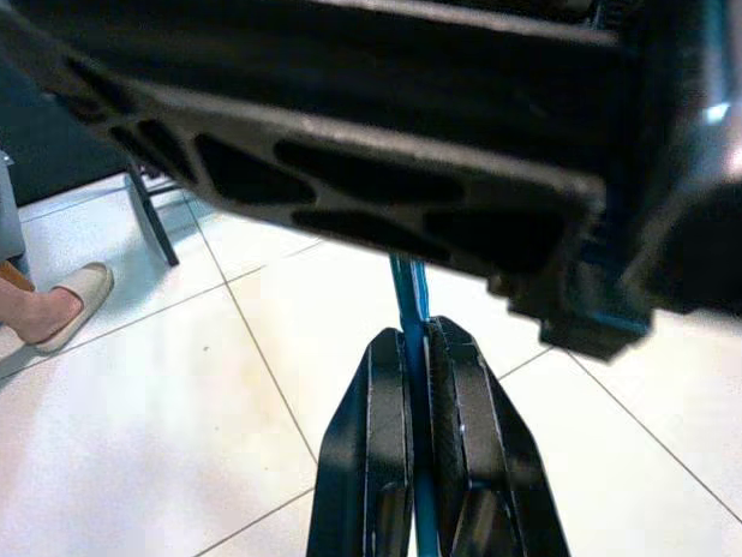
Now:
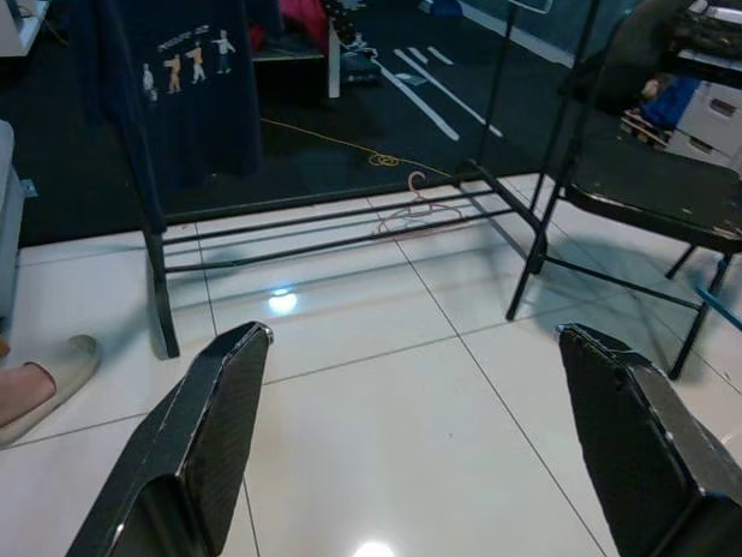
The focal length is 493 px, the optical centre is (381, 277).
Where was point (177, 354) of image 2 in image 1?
[176, 263]
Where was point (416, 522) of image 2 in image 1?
hidden
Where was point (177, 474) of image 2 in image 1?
on the gripper
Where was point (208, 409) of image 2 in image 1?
on the gripper
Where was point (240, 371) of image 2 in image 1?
on the gripper
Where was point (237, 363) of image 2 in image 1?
on the gripper
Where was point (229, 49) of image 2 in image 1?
out of view
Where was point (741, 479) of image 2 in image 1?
on the gripper
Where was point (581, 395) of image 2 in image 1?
on the gripper
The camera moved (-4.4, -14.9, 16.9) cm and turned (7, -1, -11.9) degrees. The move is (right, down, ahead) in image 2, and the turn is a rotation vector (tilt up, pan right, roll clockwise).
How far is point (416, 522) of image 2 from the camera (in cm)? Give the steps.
In image 1: hidden, so can't triangulate
Estimated depth ≈ 81.5 cm
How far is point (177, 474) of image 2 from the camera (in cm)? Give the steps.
In image 1: it moves with the camera, so can't triangulate
Estimated depth ≈ 6.8 cm
